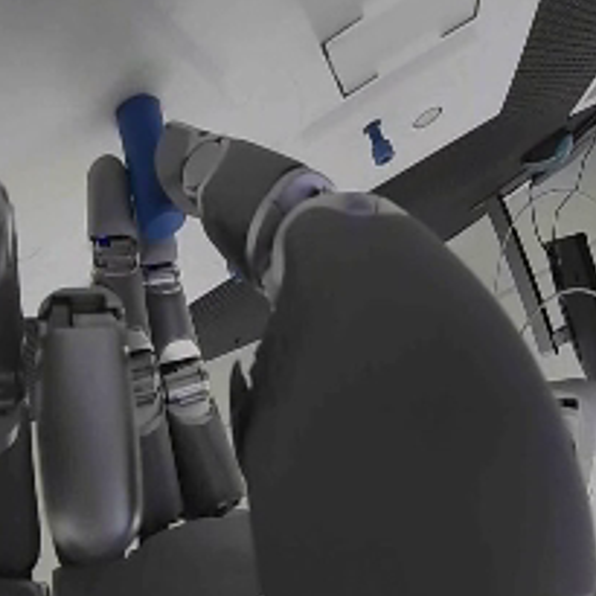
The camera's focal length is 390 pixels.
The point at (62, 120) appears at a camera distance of 115 mm.
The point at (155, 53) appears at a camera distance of 115 mm.
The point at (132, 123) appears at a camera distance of 121 mm.
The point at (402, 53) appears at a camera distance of 158 mm.
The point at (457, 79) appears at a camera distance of 237 mm.
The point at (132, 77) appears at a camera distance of 116 mm.
